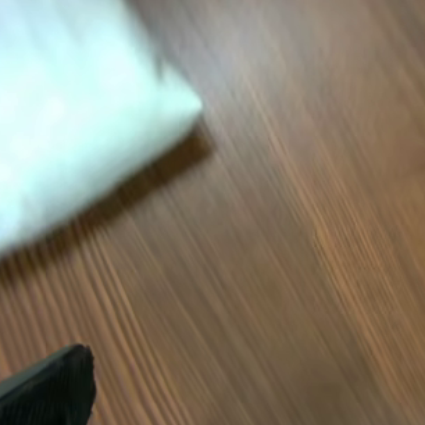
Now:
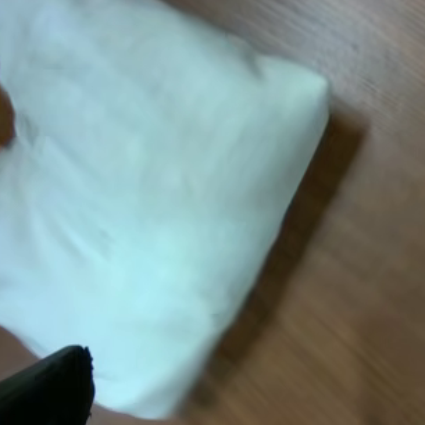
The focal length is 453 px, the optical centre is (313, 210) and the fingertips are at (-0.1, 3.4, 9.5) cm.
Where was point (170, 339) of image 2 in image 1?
out of view
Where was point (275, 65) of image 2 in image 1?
[173, 75]
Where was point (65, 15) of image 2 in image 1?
out of view
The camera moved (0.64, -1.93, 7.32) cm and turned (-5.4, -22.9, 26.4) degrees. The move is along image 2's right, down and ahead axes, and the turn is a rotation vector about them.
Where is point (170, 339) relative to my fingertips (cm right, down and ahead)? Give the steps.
Match in image 1: out of view, so can't triangulate
Depth ≈ 20.6 cm
Right of the camera = (x − centre x) × depth / focal length = (170 − 313) × 20.6 / 453 = -6.5 cm
Down from the camera = (y − centre y) × depth / focal length = (339 − 210) × 20.6 / 453 = 5.9 cm
Offset = (right, down, depth) − fingertips = (-6.5, 5.9, 20.6) − (-0.1, 3.4, 9.5) = (-6.4, 2.5, 11.1) cm
Between the fingers? no
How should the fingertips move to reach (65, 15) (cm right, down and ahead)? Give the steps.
Match in image 1: out of view, so can't triangulate
Depth ≈ 17.1 cm
Right of the camera ≈ -9.5 cm
Down from the camera ≈ -7.5 cm
Offset = (right, down, depth) − fingertips = (-9.5, -7.5, 17.1) − (-0.1, 3.4, 9.5) = (-9.4, -10.9, 7.6) cm
Between the fingers? no
